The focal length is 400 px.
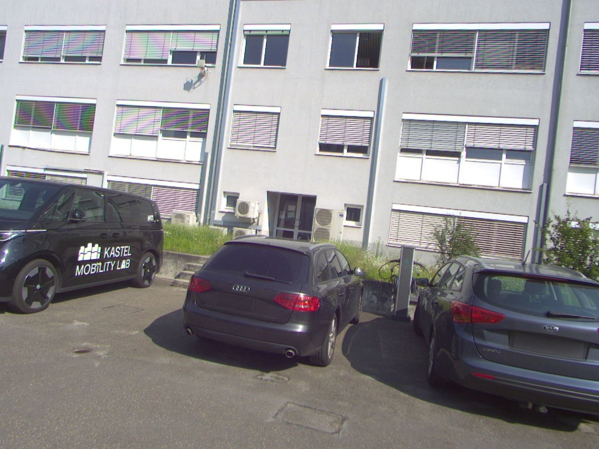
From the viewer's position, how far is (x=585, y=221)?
1311cm

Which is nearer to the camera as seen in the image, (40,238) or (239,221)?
(40,238)

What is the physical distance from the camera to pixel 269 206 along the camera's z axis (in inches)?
616

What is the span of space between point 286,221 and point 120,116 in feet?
27.7

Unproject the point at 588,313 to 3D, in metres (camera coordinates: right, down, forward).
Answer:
(2.61, 0.78, 3.78)

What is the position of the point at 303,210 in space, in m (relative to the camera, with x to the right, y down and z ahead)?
(0.17, -0.70, 20.62)

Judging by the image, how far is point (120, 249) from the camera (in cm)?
724

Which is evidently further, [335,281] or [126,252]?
[126,252]

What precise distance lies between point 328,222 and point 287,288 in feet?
32.6

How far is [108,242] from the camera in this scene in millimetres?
6863

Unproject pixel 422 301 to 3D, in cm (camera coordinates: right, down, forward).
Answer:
(218, 133, 730)

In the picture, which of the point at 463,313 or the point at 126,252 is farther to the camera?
the point at 126,252

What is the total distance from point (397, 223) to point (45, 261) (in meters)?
11.2

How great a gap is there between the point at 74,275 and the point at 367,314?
5583mm

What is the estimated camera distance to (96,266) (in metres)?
6.64

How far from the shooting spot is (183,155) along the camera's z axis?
1604cm

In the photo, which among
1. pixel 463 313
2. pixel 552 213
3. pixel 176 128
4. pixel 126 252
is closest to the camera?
pixel 463 313

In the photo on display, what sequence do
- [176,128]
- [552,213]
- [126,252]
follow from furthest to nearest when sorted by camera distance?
1. [176,128]
2. [552,213]
3. [126,252]

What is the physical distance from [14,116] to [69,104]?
2918mm

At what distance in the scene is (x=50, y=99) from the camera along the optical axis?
1721 cm

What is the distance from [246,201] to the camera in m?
14.7

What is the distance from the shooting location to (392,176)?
1431cm

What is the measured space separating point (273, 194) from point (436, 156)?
20.1 ft
